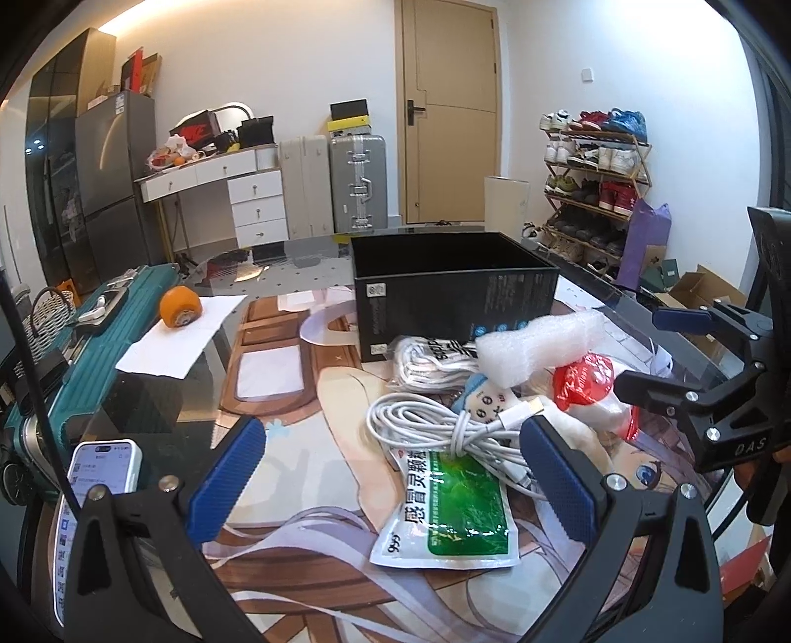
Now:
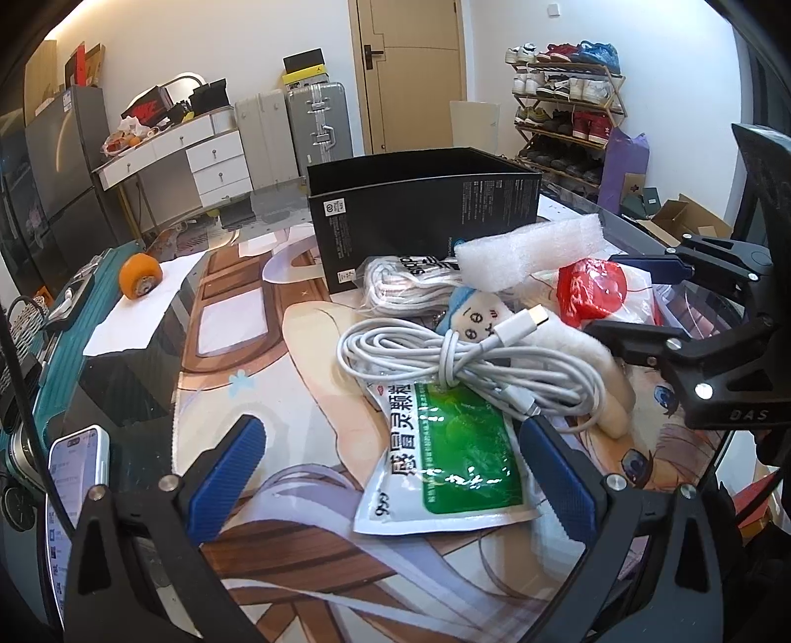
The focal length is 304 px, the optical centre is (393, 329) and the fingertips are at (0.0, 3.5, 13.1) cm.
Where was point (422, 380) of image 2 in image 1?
[435, 449]
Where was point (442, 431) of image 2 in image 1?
[448, 491]
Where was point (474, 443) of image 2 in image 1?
[473, 503]
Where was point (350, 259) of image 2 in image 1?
[384, 335]
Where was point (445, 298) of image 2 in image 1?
[462, 380]
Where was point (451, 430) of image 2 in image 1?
[455, 491]
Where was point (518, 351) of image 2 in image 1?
[517, 433]
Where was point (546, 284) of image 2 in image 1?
[550, 373]
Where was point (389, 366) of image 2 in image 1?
[410, 436]
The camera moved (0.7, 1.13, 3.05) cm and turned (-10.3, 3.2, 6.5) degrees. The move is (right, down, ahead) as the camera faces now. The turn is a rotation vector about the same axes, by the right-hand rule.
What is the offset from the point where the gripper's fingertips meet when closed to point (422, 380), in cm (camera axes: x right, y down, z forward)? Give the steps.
Same point in image 1: (435, 449)
Lens distortion: small
With the camera's turn undone = (435, 449) rotated by (10.3, -3.2, -6.5) degrees = (426, 385)
Shift in y = 385 − 380 = 5 px, too small to triangulate
Depth by eye ≈ 13.9 cm
Right of the camera = (x − centre x) × depth ÷ focal length = (422 − 393) × 13.9 ÷ 304 = 1.3 cm
Down from the camera = (y − centre y) × depth ÷ focal length = (380 − 329) × 13.9 ÷ 304 = 2.3 cm
From the fingertips = (right, down, depth) − fingertips = (1.3, 2.3, 13.9) − (0.0, 3.5, 13.1) = (1.3, -1.2, 0.8) cm
Between the fingers? maybe
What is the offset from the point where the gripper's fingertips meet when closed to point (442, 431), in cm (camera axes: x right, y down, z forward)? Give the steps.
Same point in image 1: (448, 491)
Lens distortion: too large to triangulate
Depth by eye ≈ 12.0 cm
Right of the camera ≈ 2.0 cm
Down from the camera ≈ 4.2 cm
From the fingertips = (right, down, depth) − fingertips = (2.0, 4.2, 12.0) − (0.0, 3.5, 13.1) = (2.0, 0.7, -1.1) cm
Between the fingers? maybe
